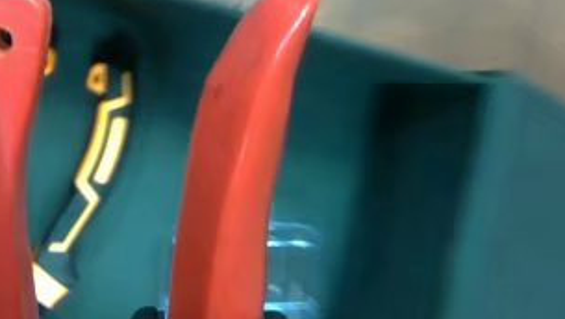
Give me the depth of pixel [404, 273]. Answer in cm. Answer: 24.8 cm
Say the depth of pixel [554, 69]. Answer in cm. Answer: 34.6 cm
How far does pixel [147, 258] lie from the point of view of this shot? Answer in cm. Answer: 27.1 cm
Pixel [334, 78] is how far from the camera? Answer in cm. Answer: 28.5 cm
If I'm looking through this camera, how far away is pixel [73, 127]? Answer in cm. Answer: 25.1 cm
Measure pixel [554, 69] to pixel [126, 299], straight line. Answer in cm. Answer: 25.8 cm
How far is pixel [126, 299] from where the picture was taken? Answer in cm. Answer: 27.0 cm
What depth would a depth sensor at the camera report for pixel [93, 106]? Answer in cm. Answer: 25.3 cm
